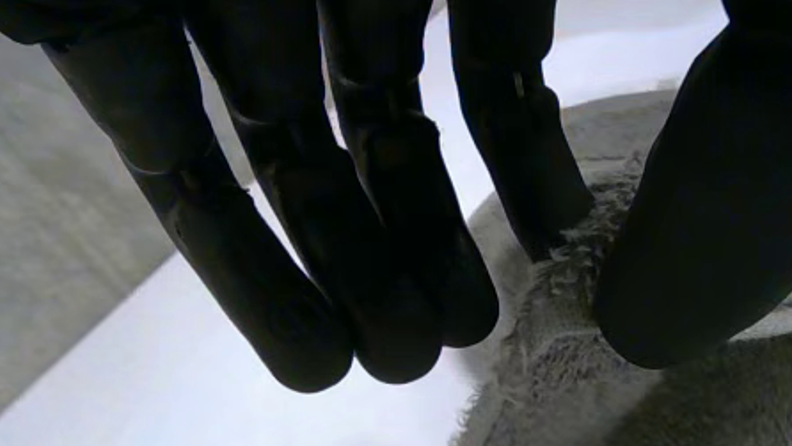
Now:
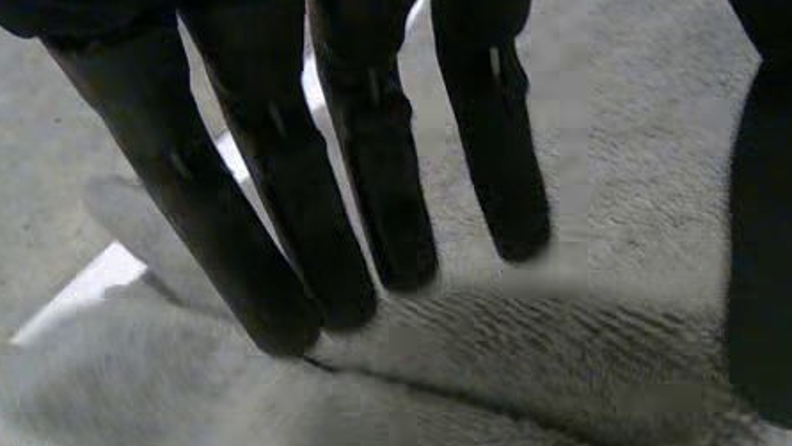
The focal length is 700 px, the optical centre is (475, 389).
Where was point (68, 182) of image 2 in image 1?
out of view
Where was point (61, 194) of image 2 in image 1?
out of view
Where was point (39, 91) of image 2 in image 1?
out of view
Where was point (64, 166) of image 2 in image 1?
out of view
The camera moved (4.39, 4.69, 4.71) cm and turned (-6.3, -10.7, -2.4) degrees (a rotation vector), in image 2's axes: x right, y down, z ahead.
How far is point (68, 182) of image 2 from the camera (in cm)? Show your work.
Match in image 1: out of view, so can't triangulate
Depth ≈ 55.1 cm
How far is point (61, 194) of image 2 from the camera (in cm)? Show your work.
Match in image 1: out of view, so can't triangulate
Depth ≈ 55.1 cm
